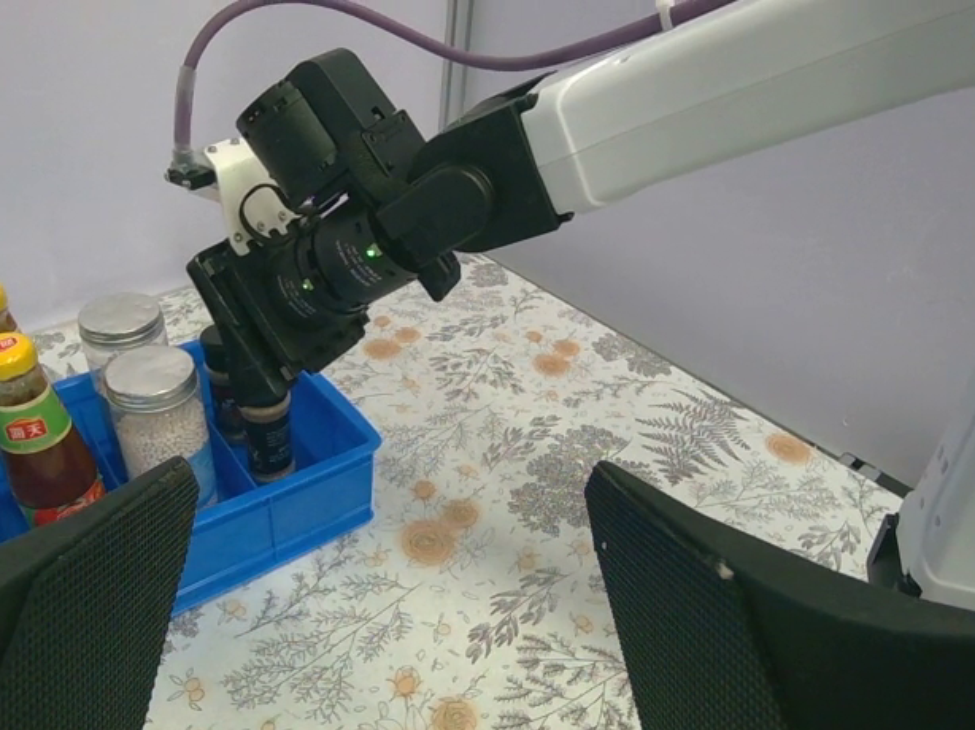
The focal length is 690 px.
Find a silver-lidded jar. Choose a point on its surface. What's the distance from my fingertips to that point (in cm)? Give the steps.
Where the fingertips would meet: pixel (393, 474), depth ≈ 14.9 cm
Silver-lidded jar: pixel (121, 324), depth ≈ 48.1 cm
Forward = object depth - fingertip depth = 48.1 - 14.9 = 33.2 cm
Right of the fingertips ≈ -19.7 cm
Down from the fingertips ≈ -6.4 cm
Distance = sqrt(forward^2 + right^2 + down^2) = sqrt(33.2^2 + (-19.7)^2 + (-6.4)^2) = 39.1 cm
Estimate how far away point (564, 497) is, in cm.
58.2
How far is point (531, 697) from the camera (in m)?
0.440
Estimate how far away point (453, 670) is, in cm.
45.2
